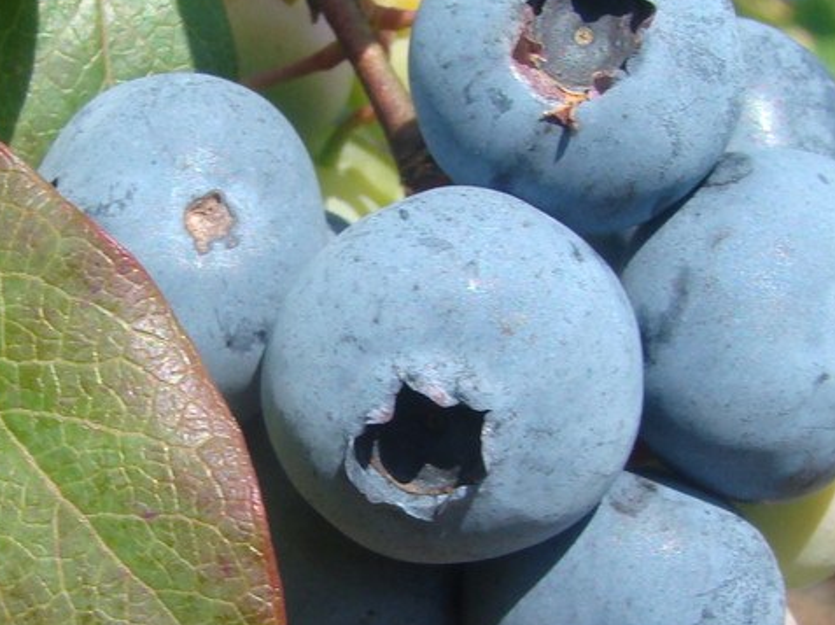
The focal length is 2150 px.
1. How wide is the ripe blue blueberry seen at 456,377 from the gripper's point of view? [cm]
1.7
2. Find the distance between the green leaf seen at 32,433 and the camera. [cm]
8.8
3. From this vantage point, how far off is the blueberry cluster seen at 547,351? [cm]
9.3
